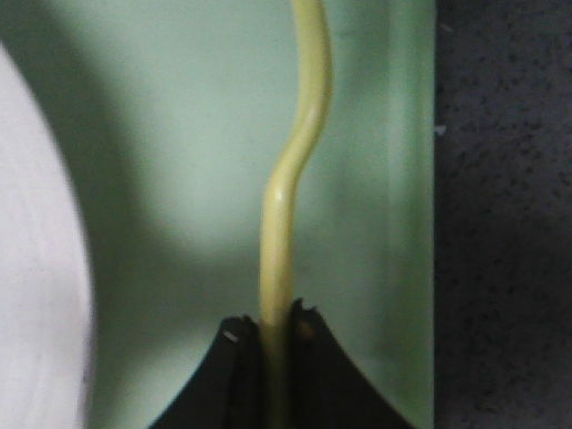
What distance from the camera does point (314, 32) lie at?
0.405 ft

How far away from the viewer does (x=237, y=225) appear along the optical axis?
0.484ft

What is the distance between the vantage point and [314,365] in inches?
3.57

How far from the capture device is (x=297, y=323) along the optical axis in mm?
107

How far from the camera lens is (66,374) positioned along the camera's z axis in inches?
5.21

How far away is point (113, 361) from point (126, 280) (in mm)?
23

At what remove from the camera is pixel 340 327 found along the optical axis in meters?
0.149

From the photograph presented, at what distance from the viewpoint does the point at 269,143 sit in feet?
0.480

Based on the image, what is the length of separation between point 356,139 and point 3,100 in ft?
0.285

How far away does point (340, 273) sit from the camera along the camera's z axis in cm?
14.8

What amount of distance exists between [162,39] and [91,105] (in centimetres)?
2.6

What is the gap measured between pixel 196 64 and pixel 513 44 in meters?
0.085

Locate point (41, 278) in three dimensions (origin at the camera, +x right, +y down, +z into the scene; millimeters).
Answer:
(-63, 16, 139)

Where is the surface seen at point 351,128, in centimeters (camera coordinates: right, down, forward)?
(1.7, -2.3, 14.6)

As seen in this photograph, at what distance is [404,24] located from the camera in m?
0.144

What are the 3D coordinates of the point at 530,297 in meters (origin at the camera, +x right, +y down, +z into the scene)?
(0.066, 0.023, 0.152)

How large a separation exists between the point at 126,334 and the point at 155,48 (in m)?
0.078

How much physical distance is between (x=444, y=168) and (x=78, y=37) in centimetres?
10.5
